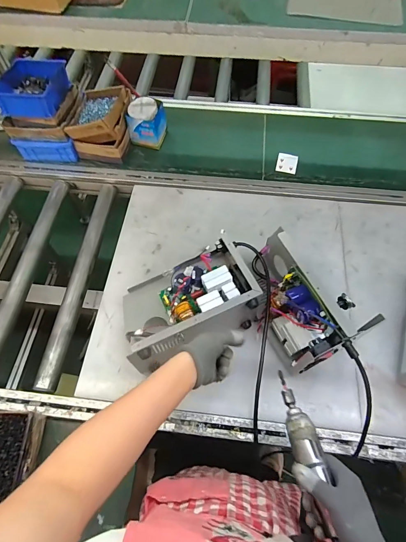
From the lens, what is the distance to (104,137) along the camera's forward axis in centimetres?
92.0

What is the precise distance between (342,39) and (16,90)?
0.822m

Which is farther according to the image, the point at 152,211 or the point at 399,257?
the point at 152,211

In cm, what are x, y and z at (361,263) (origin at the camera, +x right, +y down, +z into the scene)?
(39.6, -1.9, 81.3)

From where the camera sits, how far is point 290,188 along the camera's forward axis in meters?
0.931

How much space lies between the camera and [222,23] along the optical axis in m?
0.619

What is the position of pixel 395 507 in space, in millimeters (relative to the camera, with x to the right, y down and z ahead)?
(750, 922, 1265)

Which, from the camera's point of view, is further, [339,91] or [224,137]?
[339,91]

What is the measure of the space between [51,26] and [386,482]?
1.849 meters

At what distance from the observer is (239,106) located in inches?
43.74

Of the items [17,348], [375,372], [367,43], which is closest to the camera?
[367,43]

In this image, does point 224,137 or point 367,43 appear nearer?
point 367,43

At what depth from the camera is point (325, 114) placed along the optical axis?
107.3 cm

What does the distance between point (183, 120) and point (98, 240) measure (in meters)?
0.501

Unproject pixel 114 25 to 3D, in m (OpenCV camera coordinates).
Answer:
(-0.171, -0.470, 0.621)

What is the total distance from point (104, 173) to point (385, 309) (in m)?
0.842

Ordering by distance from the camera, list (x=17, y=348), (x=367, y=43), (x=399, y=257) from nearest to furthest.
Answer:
(x=367, y=43) → (x=399, y=257) → (x=17, y=348)

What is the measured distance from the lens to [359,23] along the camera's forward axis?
604mm

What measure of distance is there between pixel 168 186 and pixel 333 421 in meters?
0.743

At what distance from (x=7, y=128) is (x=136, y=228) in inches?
18.30

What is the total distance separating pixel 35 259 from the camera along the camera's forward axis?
2.836ft

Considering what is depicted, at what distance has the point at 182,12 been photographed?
63.6 centimetres

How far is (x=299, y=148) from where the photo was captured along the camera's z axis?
3.278 feet
